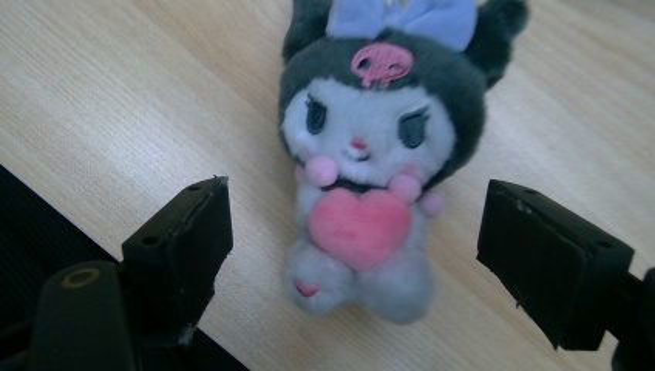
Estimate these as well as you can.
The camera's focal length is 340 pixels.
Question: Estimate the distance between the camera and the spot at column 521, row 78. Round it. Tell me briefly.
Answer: Looks like 15 centimetres.

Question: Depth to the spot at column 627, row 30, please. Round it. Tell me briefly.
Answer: I'd say 15 centimetres.

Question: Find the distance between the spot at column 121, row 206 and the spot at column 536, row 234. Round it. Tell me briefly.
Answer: The distance is about 16 centimetres.

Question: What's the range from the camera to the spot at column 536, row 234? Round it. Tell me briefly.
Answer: It's roughly 7 centimetres from the lens.

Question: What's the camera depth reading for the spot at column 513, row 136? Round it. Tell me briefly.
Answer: I'd say 15 centimetres.

